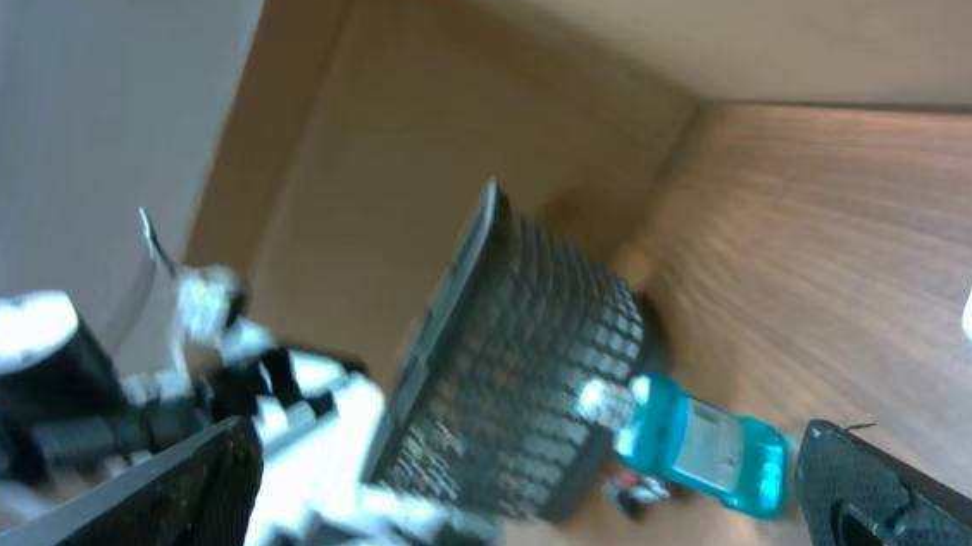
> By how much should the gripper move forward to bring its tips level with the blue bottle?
about 24.8 centimetres
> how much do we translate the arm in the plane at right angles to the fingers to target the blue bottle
right by 12.0 centimetres, then down by 24.5 centimetres
